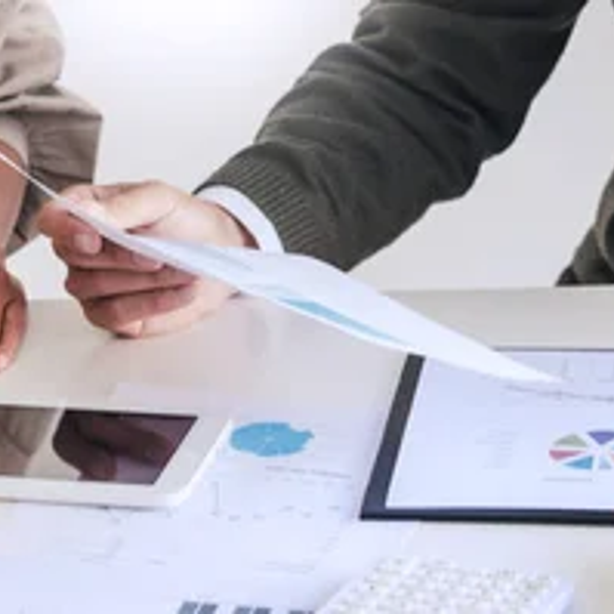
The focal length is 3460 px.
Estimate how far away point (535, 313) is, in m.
2.03
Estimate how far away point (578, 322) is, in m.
2.00
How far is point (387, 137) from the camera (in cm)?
223.3
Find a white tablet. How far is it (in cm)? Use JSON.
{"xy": [32, 452], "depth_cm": 185.0}
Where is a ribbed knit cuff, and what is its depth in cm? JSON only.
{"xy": [285, 205], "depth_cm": 212.5}
